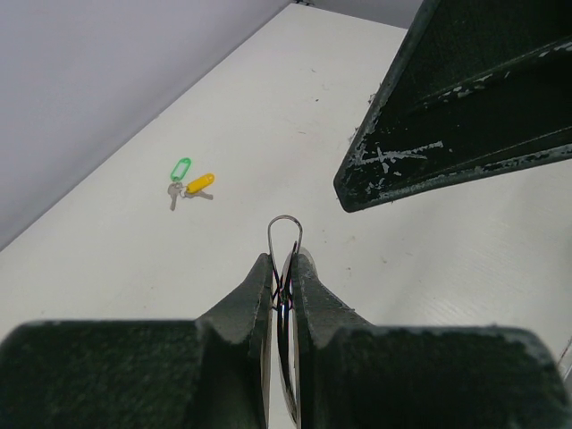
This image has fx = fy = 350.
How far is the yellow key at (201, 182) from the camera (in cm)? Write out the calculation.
Actual span ≈ 4.9 cm
Edges: (186, 191), (213, 176)
Span in pixels = √((213 − 186)² + (191 − 176)²) = 31 px
Depth = focal length × actual span ÷ span in pixels = 350 × 4.9 ÷ 31 = 55.3 cm
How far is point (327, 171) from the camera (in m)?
0.51
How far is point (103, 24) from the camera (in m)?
0.56
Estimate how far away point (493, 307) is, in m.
0.36
